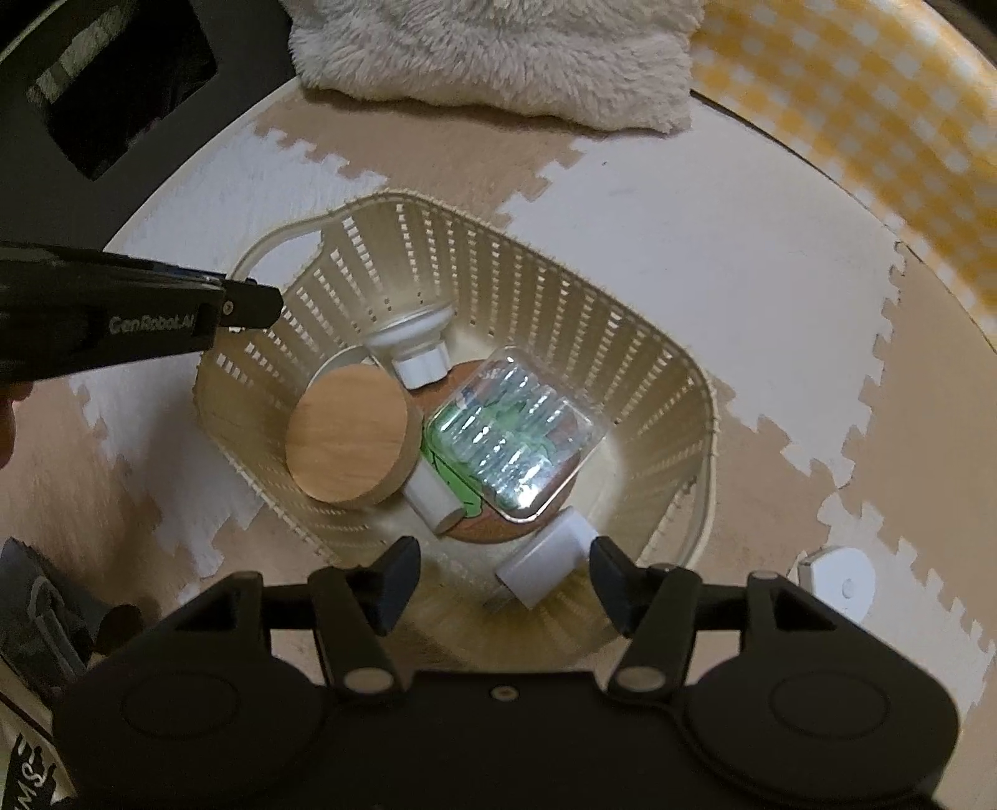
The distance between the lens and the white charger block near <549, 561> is 19.8 cm.
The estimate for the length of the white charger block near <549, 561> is 4.6 cm.
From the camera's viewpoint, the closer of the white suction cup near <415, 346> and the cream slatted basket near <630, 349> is the cream slatted basket.
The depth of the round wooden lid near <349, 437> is 19.7 cm.
